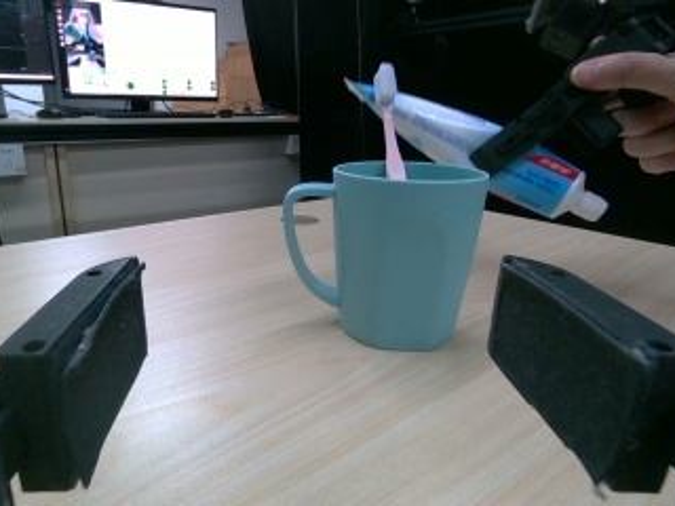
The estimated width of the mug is 11.2 cm.
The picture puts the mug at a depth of 24.3 cm.
